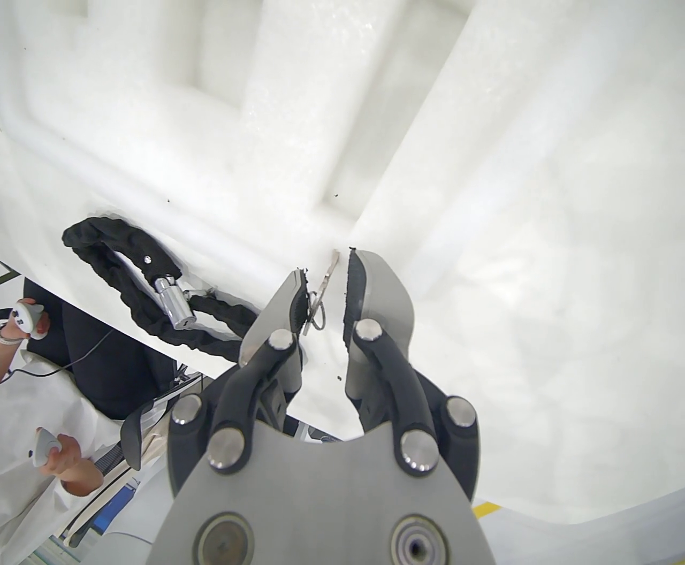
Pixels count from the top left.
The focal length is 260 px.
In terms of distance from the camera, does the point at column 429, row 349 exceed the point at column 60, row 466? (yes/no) No.
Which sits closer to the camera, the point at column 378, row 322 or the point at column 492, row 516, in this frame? The point at column 378, row 322.
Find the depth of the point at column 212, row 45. 10.8 centimeters.
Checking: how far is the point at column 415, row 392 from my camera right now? 6.5 centimeters.
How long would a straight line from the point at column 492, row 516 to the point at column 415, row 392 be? 222.2 centimeters.
